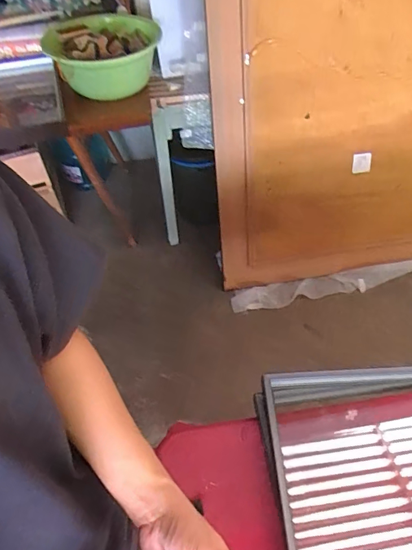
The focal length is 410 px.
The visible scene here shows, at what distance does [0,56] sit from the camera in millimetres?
1605

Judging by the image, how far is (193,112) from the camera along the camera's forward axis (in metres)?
1.524

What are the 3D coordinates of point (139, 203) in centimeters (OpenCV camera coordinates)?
(-36.7, -39.5, 227.8)

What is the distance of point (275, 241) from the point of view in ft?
5.505

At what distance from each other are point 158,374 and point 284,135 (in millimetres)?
1013

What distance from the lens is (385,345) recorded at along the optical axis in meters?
1.689

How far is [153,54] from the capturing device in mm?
1494

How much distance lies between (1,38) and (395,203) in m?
1.692

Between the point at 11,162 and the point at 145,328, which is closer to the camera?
the point at 145,328

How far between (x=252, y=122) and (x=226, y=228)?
43.3cm

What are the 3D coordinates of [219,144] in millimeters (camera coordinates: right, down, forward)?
(51, -503, 1604)

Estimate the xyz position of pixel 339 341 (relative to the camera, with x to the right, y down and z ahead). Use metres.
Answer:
(0.549, 0.275, 1.705)

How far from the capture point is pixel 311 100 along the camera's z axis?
4.826ft

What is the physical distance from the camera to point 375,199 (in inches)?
68.69

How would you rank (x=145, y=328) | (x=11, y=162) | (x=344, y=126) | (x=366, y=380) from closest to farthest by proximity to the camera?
1. (x=366, y=380)
2. (x=344, y=126)
3. (x=145, y=328)
4. (x=11, y=162)

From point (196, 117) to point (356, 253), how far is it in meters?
0.867

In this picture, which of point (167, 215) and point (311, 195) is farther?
point (167, 215)

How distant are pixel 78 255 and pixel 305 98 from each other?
1.232 m

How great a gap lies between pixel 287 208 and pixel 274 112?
1.191 ft

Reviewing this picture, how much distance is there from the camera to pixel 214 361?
1.632 m

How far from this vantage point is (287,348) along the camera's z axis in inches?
65.64

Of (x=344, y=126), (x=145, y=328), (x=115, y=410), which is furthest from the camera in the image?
(x=145, y=328)

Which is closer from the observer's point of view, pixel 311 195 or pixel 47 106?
pixel 311 195
